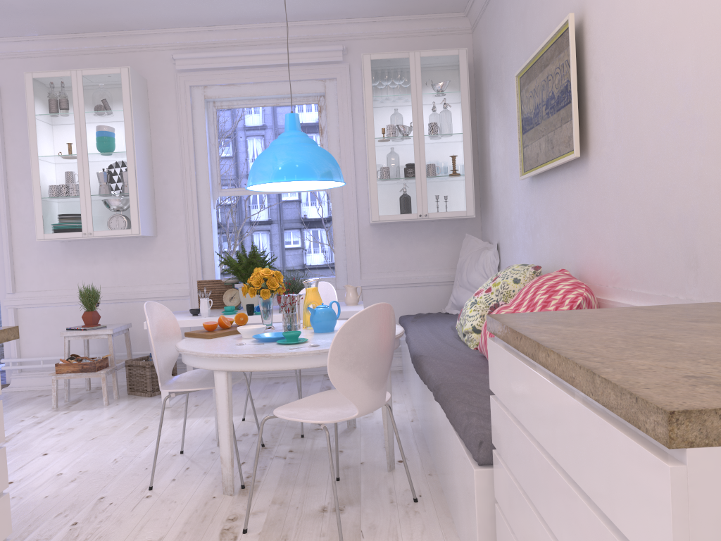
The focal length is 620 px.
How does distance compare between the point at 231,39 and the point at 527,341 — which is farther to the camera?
the point at 231,39

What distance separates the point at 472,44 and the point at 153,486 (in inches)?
164

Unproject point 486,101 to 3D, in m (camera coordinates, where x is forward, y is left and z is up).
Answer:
(4.81, -0.97, 1.30)

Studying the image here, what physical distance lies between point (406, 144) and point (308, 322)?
207 cm

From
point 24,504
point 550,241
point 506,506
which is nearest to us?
point 506,506

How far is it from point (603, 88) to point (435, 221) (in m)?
2.74

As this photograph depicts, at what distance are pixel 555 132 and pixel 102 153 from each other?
3481 millimetres

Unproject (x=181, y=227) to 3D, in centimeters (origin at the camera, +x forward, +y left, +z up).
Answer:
(527, 151, 36)

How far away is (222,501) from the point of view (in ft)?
8.73

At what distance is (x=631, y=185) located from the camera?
2.36 m

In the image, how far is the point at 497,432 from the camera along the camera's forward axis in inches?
66.7

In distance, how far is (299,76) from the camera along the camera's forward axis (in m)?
5.23

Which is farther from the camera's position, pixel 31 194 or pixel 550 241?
pixel 31 194

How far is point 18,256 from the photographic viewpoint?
5276 mm

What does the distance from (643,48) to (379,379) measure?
4.97 ft

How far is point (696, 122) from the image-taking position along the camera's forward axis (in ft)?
6.23

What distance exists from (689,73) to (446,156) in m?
2.97

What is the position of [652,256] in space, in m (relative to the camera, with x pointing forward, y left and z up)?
(2.23, -1.04, 0.05)

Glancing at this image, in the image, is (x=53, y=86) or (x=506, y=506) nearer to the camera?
(x=506, y=506)

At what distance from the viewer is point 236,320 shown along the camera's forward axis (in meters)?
3.44

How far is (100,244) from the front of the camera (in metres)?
5.28

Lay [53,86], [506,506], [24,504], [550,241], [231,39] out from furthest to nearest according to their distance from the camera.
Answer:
[231,39] → [53,86] → [550,241] → [24,504] → [506,506]

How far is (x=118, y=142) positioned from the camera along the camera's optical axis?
15.9 feet
